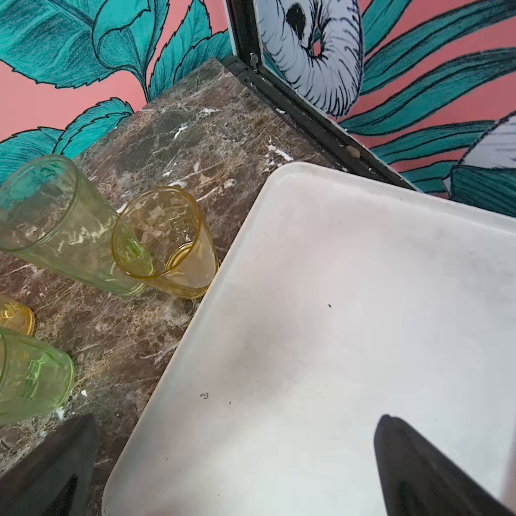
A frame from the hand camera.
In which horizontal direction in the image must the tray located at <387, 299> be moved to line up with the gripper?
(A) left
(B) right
A
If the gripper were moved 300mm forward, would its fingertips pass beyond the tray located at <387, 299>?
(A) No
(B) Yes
B
